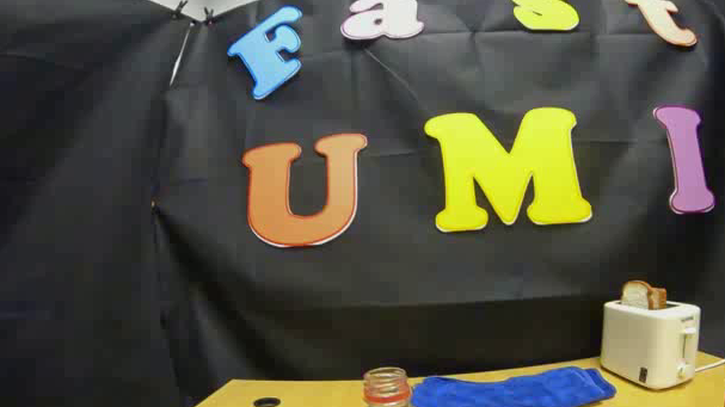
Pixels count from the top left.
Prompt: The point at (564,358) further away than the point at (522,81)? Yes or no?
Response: no

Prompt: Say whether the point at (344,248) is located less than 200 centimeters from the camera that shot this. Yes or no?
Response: yes

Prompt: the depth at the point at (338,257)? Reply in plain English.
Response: Its depth is about 77.2 centimeters.

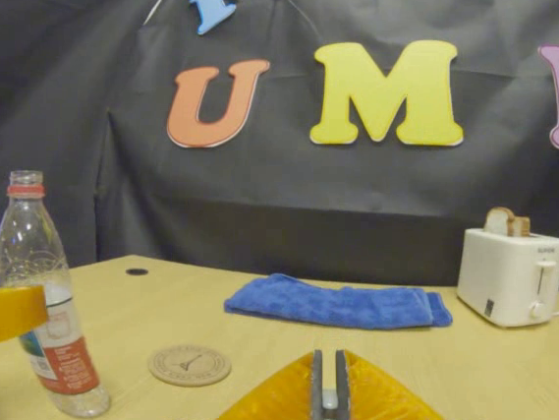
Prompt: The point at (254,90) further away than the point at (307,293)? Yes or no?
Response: yes

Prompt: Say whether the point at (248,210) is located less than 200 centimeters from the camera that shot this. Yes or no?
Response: yes

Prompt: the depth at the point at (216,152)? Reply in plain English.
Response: Its depth is about 91.1 centimeters.

